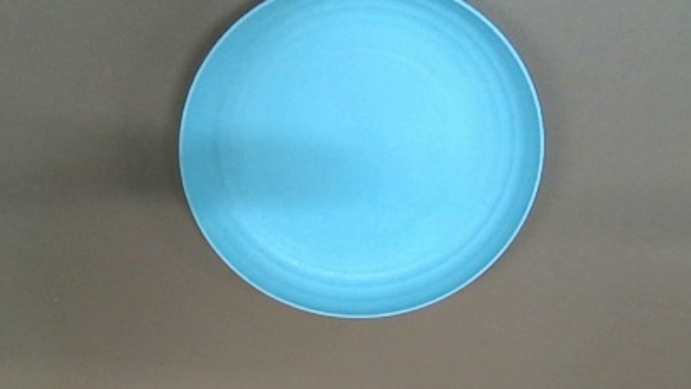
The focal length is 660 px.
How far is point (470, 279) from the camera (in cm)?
38.8
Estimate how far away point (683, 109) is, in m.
0.367
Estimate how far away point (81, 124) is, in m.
0.370
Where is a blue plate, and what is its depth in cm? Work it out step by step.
Location: (362, 136)
Edges: (179, 146), (543, 146)
Size in the image = 543 - 179 = 364 px
True size: about 20.1 cm
Distance = focal length * true size / size in the image = 660 * 20.1 / 364 = 36.4 cm
